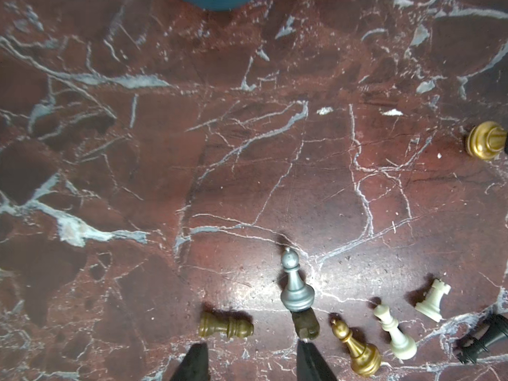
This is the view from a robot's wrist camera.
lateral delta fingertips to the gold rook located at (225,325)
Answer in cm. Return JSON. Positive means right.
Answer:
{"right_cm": -2.0}
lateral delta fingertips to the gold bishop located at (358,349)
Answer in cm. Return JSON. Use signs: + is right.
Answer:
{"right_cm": 8.4}
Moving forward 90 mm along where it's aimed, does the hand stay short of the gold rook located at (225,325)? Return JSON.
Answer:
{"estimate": false}
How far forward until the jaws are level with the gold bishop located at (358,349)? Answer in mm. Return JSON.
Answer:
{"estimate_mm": 67}
